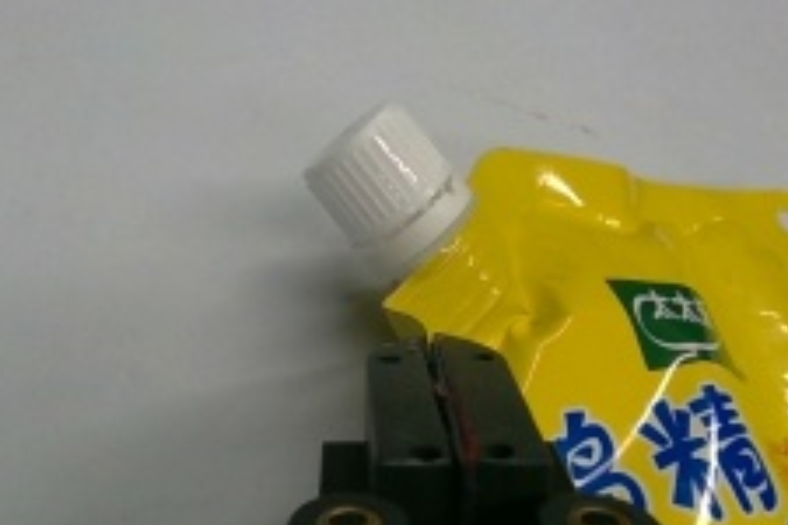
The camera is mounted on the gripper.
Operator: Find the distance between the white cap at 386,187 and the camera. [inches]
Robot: 4 in.
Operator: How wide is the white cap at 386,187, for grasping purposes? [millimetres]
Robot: Somewhere near 17 mm.
